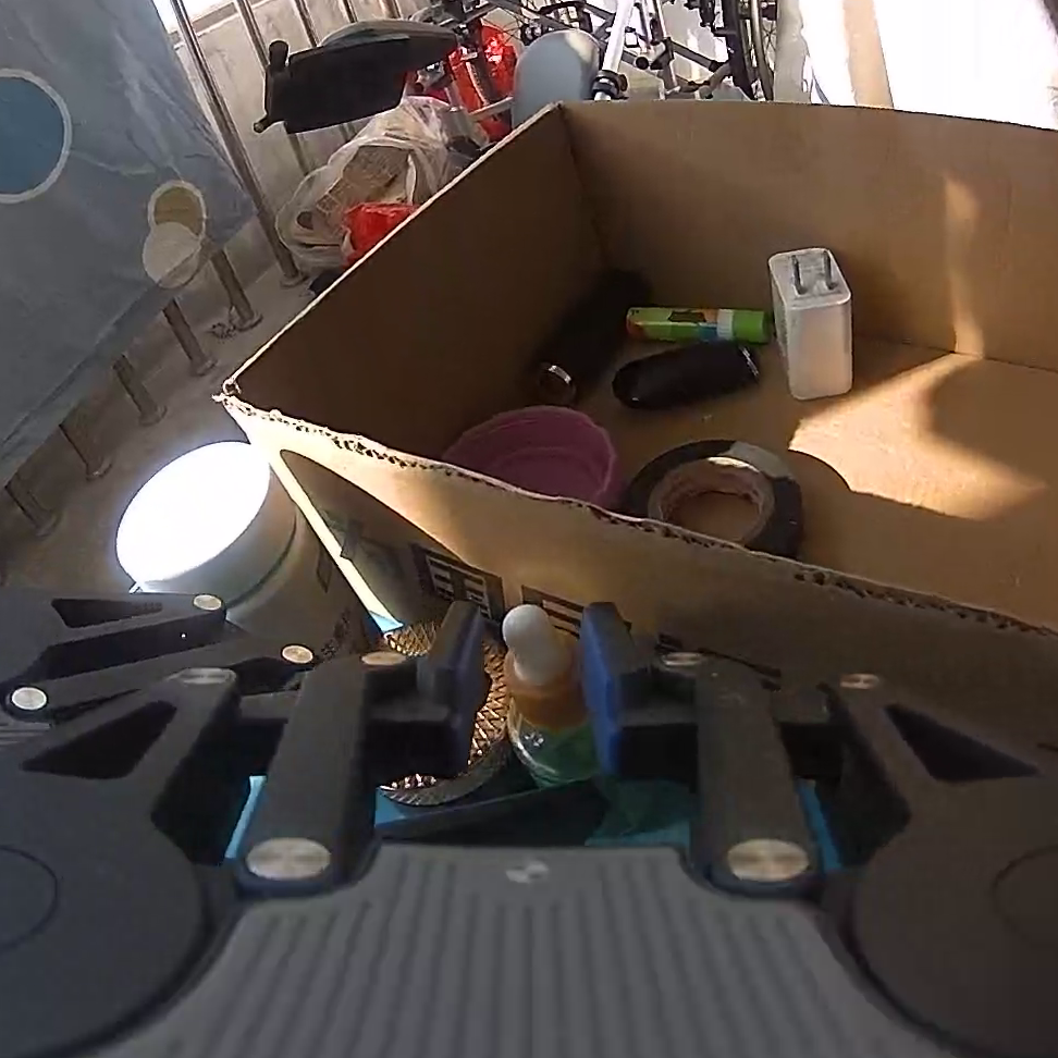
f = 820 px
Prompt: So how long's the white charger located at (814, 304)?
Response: I make the white charger located at (814, 304) about 6.4 centimetres.

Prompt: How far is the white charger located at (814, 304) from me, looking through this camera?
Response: Close to 30.7 centimetres.

